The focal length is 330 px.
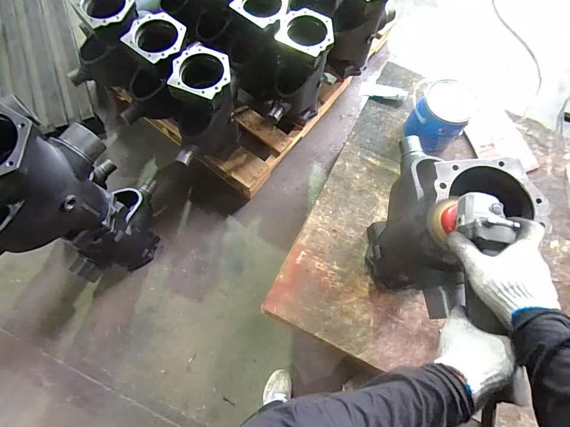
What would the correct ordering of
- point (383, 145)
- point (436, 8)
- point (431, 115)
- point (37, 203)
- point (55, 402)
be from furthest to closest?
point (436, 8)
point (55, 402)
point (383, 145)
point (431, 115)
point (37, 203)

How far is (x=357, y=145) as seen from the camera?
1029 mm

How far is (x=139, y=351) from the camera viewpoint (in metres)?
1.27

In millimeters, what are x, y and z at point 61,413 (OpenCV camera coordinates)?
(-811, 726, 1216)

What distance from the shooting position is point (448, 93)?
3.025ft

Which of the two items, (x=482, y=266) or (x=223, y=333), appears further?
(x=223, y=333)

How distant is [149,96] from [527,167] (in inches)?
48.44

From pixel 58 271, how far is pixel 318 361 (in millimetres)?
1049

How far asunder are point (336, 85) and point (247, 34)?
1.592ft

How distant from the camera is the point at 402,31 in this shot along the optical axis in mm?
1828

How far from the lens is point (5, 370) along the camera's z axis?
1.23 metres

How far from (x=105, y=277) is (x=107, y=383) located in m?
0.39

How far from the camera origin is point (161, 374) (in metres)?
1.25

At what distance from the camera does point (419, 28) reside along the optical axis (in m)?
1.86

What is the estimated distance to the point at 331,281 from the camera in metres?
0.90

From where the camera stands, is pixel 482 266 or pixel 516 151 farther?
pixel 516 151

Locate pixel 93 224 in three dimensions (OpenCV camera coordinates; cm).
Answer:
(-52.2, 3.0, 91.5)

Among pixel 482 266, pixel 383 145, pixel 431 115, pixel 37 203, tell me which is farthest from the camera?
pixel 383 145

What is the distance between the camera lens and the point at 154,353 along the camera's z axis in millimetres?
1270

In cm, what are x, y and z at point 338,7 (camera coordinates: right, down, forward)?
(21.0, -81.1, 131.9)

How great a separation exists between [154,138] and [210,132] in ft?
1.28

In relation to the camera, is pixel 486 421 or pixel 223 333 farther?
pixel 223 333

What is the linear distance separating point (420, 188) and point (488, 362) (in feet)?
1.23
